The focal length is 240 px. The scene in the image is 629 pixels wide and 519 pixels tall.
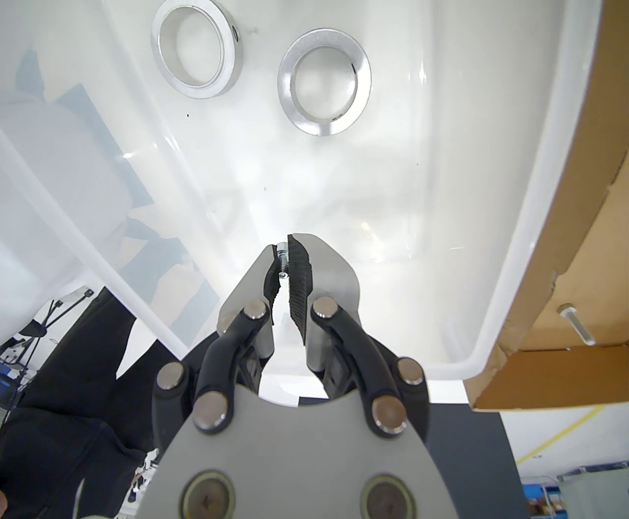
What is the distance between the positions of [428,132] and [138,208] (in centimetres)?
23.2

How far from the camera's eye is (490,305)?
9.7 cm

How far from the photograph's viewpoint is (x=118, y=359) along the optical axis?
0.66 metres

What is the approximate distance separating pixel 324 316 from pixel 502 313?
0.260 ft

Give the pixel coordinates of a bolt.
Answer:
[576, 324]

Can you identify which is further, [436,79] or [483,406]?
[483,406]

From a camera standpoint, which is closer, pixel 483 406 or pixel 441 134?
pixel 441 134

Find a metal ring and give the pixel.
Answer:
(197, 47)

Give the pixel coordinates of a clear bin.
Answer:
(496,295)

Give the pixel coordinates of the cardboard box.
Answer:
(564, 206)

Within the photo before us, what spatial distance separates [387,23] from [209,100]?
11.2cm

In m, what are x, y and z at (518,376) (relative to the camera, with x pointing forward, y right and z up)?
(0.231, 0.230, -0.134)

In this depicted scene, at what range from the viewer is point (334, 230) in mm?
200

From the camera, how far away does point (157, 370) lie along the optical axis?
2.231 ft

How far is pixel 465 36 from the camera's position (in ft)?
0.37

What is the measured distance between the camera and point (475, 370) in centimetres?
12.4

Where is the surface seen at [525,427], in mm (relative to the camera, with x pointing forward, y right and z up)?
(2131, 2268, -1794)

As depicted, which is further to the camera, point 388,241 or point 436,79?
point 388,241

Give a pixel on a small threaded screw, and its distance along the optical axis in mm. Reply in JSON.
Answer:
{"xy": [284, 264], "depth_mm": 128}

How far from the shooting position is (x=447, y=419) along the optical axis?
30.06 inches

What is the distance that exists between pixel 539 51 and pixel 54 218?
255mm

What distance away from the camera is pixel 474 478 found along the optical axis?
2.063ft
